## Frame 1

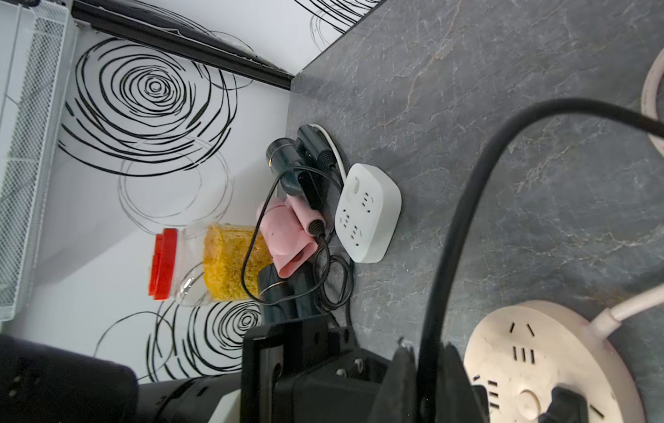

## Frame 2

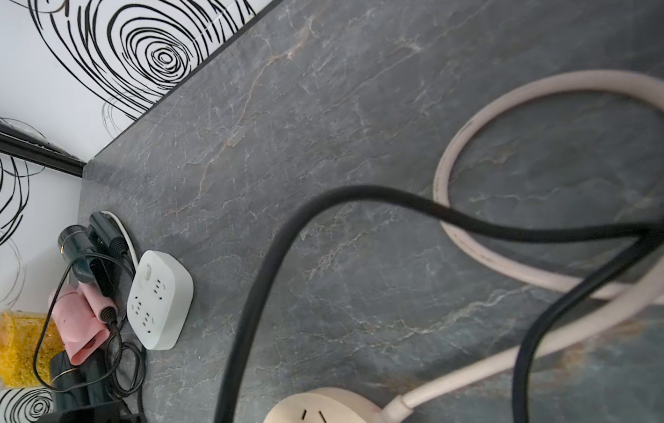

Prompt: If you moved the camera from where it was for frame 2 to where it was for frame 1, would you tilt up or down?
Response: down

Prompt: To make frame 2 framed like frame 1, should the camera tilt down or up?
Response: down

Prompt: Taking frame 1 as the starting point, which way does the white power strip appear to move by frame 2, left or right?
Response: left

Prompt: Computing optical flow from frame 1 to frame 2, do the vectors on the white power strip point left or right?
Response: left

